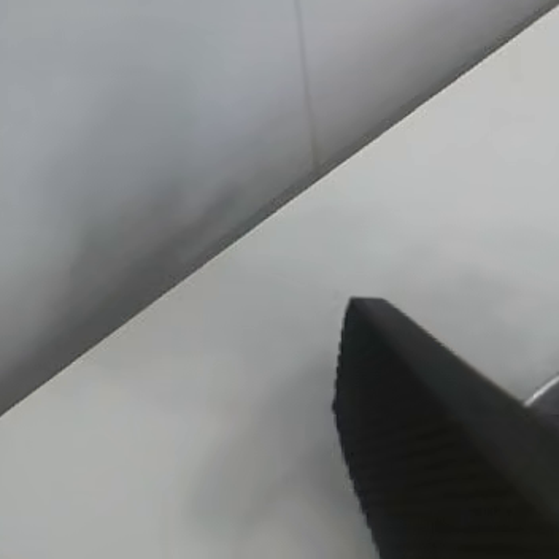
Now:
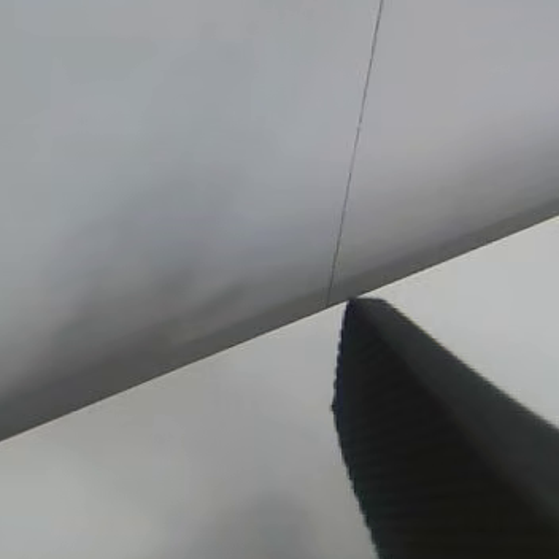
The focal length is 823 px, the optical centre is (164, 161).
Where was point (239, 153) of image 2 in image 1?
[189, 50]
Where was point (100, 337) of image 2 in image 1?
[109, 272]
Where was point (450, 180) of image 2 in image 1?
[402, 29]
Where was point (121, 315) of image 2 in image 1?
[122, 244]
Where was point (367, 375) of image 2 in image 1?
on the gripper
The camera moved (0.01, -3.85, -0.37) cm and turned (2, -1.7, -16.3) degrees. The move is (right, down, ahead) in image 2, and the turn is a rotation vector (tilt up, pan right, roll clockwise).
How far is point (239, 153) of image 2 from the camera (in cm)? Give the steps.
Match in image 1: (189, 50)
Lens distortion: small
Corrected for the turn = (189, 50) rotated by (-2, 1.7, 16.3) degrees = (239, 93)
Shift in y = 93 − 153 = -60 px
Pixels from centre = 93 − 161 = -68 px
Depth = (focal length × move down − pixels from centre × move ahead) ÷ shift = (823 × (-3.85) − (-68) × (-0.37)) ÷ (-60) = (-3168.55 − 25.16) ÷ (-60) = -3193.71 ÷ (-60) = 53.2 cm
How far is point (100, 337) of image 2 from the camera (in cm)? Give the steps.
Match in image 1: (109, 272)
Lens distortion: small
Corrected for the turn = (109, 272) rotated by (-2, 1.7, 16.3) degrees = (100, 284)
Shift in y = 284 − 337 = -53 px
Pixels from centre = 284 − 161 = 123 px
Depth = (focal length × move down − pixels from centre × move ahead) ÷ shift = (823 × (-3.85) − 123 × (-0.37)) ÷ (-53) = (-3168.55 − (-45.51)) ÷ (-53) = -3123.04 ÷ (-53) = 58.9 cm
